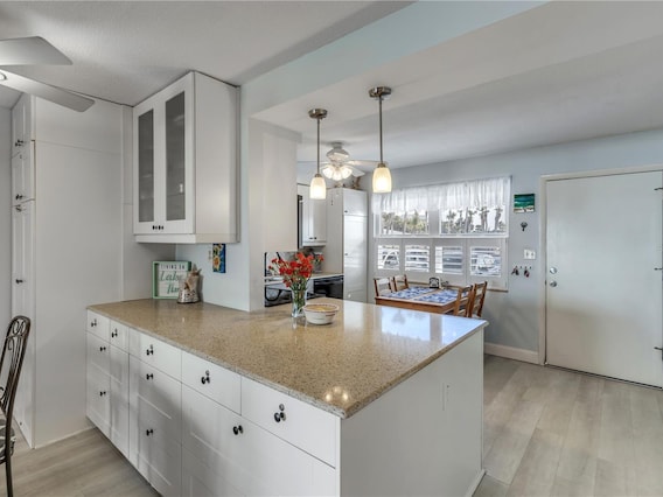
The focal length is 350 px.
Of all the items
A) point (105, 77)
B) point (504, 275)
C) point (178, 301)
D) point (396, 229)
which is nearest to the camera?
point (105, 77)

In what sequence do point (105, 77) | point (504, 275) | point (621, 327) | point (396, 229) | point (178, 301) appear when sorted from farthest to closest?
1. point (396, 229)
2. point (504, 275)
3. point (621, 327)
4. point (178, 301)
5. point (105, 77)

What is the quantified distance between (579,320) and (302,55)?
146 inches

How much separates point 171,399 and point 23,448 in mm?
1502

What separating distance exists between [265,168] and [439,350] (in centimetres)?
163

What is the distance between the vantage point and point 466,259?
14.4 feet

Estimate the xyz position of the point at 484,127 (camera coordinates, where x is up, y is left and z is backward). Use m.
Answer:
(1.10, -1.40, -3.21)

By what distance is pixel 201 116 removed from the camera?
7.08 ft

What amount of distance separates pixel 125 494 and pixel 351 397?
1.70m

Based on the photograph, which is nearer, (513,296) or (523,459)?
(523,459)

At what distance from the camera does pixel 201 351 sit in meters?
1.53

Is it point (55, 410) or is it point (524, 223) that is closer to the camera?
point (55, 410)

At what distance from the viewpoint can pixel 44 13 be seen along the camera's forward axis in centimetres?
154

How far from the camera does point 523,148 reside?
390 centimetres

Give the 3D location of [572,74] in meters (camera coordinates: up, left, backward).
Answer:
(1.08, -1.49, -2.18)

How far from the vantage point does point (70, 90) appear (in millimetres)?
2319

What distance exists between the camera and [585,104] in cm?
267

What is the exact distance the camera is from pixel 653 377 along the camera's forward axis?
3.30m

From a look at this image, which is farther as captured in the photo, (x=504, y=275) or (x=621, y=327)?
(x=504, y=275)

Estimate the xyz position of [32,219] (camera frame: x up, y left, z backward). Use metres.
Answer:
(0.19, 1.98, -2.27)

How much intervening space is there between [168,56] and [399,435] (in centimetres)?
222

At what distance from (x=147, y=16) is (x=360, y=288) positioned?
160 inches

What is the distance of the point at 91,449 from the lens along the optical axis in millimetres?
2294
